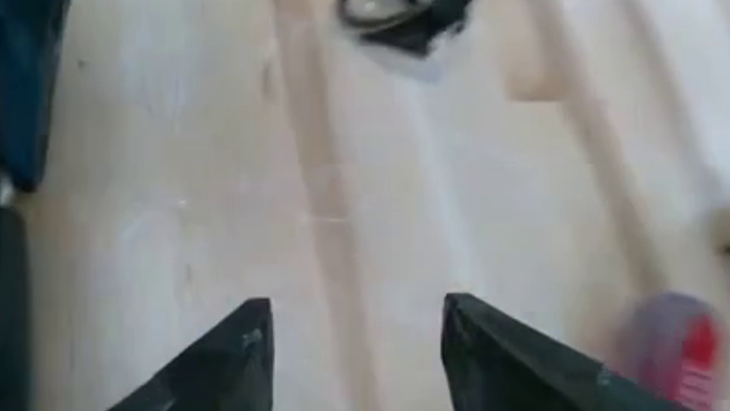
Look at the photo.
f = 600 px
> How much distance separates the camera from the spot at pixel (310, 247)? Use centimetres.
18.4
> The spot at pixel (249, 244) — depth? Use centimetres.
17.7
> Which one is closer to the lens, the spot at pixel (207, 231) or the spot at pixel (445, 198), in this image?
spot at pixel (207, 231)
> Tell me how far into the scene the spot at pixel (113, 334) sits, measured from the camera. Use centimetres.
15.3
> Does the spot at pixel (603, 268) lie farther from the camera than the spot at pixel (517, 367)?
yep
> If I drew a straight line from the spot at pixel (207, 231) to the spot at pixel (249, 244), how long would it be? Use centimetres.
1.3
